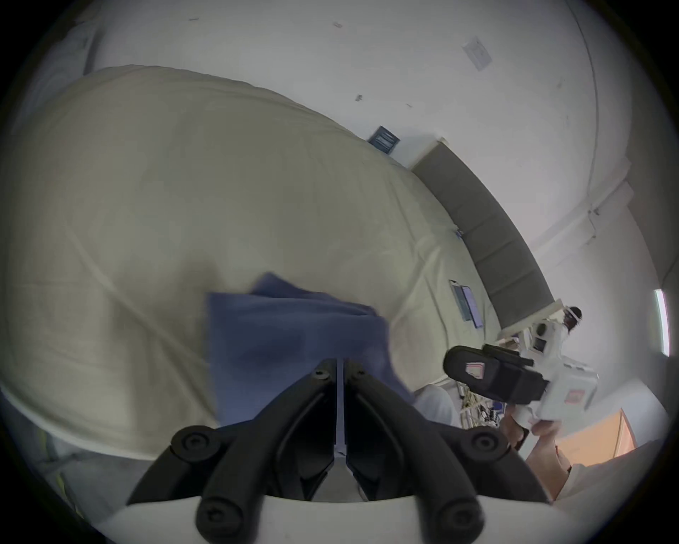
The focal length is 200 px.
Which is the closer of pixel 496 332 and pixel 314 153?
pixel 314 153

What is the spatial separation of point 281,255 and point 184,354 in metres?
0.173

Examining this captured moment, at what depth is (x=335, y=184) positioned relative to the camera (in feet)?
1.495

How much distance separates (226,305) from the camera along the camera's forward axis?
18.1cm

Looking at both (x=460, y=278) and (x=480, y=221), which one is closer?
(x=460, y=278)

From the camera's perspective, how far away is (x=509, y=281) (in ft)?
2.246

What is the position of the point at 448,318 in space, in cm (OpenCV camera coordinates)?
(29.3, 12.5, 48.2)

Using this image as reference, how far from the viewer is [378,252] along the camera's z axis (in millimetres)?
419

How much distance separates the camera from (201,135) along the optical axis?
0.904 ft

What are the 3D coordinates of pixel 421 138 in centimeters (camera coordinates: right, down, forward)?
(54.5, -89.3, 108.5)

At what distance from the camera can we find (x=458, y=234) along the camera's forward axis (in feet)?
2.826

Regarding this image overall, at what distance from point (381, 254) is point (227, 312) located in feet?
1.061

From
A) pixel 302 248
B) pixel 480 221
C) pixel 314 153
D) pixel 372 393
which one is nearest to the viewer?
pixel 372 393

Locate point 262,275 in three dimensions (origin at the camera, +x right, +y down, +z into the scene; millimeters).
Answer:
(-95, 4, 237)

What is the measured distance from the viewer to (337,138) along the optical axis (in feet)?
2.205

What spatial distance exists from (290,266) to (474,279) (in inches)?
32.47

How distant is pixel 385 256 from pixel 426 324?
6.85 inches

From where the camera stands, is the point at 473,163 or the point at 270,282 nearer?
the point at 270,282

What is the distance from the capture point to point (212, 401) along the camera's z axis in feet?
0.447

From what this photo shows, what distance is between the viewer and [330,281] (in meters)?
0.299

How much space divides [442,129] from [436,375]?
1.437 metres

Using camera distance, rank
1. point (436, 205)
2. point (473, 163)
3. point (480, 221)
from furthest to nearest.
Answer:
point (473, 163), point (436, 205), point (480, 221)

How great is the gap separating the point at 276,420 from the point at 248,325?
0.483 feet
